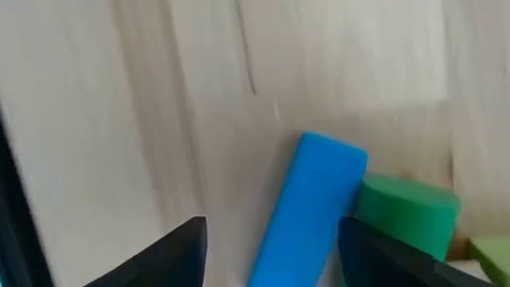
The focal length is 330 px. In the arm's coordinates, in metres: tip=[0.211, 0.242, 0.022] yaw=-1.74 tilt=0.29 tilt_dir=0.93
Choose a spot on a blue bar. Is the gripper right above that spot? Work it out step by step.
Blue bar: at (306, 233)
Spot straight below the gripper: (283, 221)
Error right in the picture ≈ 0.008 m
Error up in the picture ≈ -0.005 m
Picture right, in the arm's axes = (cos(yaw), sin(yaw)) = (cos(-1.74), sin(-1.74)) = (-0.168, -0.986)
Picture up, in the arm's axes = (-sin(yaw), cos(yaw)) = (0.986, -0.168)
Move = error right × picture right + error up × picture up = 0.008 × (-0.168, -0.986) + (-0.005) × (0.986, -0.168) = (-0.006, -0.007) m
Target = tip + move = (0.211, 0.242) + (-0.006, -0.007) = (0.205, 0.235) m
Length of the move = √((-0.006)² + (-0.007)²) = 0.009 m
Lined up (within 0.02 m)? 0.009 < 0.02, so yes
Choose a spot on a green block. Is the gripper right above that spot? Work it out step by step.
Green block: at (405, 227)
Spot straight below the gripper: (283, 221)
Error right in the picture ≈ 0.038 m
Error up in the picture ≈ 0.005 m
Picture right, in the arm's axes = (cos(yaw), sin(yaw)) = (cos(-1.74), sin(-1.74)) = (-0.168, -0.986)
Picture up, in the arm's axes = (-sin(yaw), cos(yaw)) = (0.986, -0.168)
Move = error right × picture right + error up × picture up = 0.038 × (-0.168, -0.986) + 0.005 × (0.986, -0.168) = (-0.001, -0.038) m
Target = tip + move = (0.211, 0.242) + (-0.001, -0.038) = (0.210, 0.204) m
Length of the move = √((-0.001)² + (-0.038)²) = 0.038 m
Lined up (within 0.02 m)? 0.038 ≥ 0.02, so no
